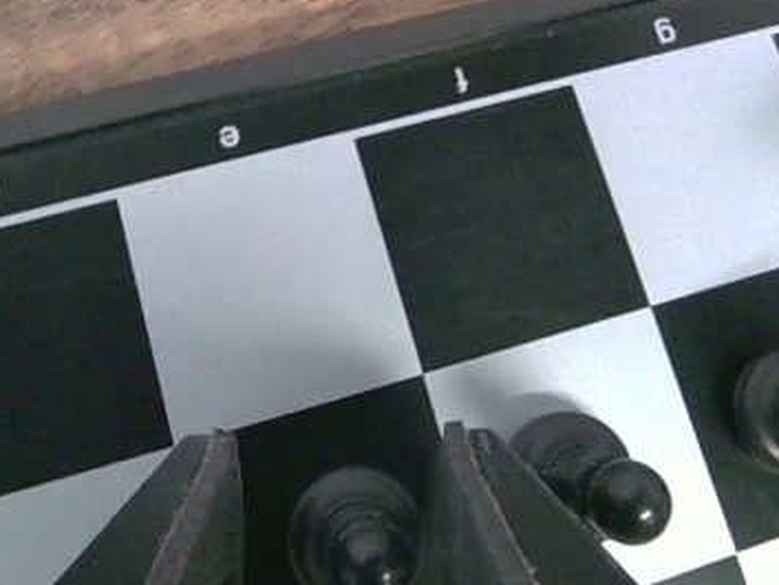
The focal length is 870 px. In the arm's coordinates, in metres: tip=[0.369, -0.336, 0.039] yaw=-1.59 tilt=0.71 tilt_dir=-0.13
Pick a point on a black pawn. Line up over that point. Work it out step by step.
Black pawn: at (356, 539)
Going straight down, the gripper lands at: (335, 477)
Offset right in the picture ≈ 0.002 m
Offset up in the picture ≈ -0.007 m
Picture right, in the arm's axes = (cos(yaw), sin(yaw)) = (cos(-1.59), sin(-1.59)) = (-0.019, -1.000)
Picture up, in the arm's axes = (-sin(yaw), cos(yaw)) = (1.000, -0.019)
Move = offset right * picture right + offset up * picture up = 0.002 * (-0.019, -1.000) + (-0.007) * (1.000, -0.019) = (-0.007, -0.002) m
Goal = tip + move = (0.369, -0.336) + (-0.007, -0.002) = (0.362, -0.338) m
Distance to move = sqrt((-0.007)^2 + (-0.002)^2) = 0.007 m
Lined up to begin with (within 0.02 m)? 0.007 < 0.02, so yes
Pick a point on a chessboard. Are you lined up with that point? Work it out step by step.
Chessboard: at (1, 349)
Going straight down, the gripper lands at: (335, 477)
Offset right in the picture ≈ -0.040 m
Offset up in the picture ≈ 0.015 m
Picture right, in the arm's axes = (cos(yaw), sin(yaw)) = (cos(-1.59), sin(-1.59)) = (-0.019, -1.000)
Picture up, in the arm's axes = (-sin(yaw), cos(yaw)) = (1.000, -0.019)
Move = offset right * picture right + offset up * picture up = -0.040 * (-0.019, -1.000) + 0.015 * (1.000, -0.019) = (0.016, 0.040) m
Goal = tip + move = (0.369, -0.336) + (0.016, 0.040) = (0.385, -0.296) m
Distance to move = sqrt(0.016^2 + 0.040^2) = 0.043 m
Lined up (within 0.02 m)? 0.043 >= 0.02, so no
